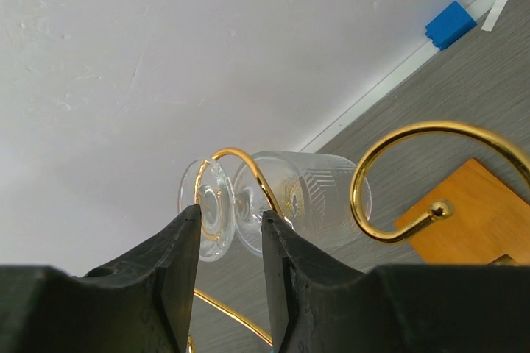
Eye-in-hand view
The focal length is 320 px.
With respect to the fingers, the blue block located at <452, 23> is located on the right.
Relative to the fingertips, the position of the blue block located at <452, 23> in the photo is higher.
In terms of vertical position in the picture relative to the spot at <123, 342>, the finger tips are further up.
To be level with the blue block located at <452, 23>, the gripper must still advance 11.6 in.
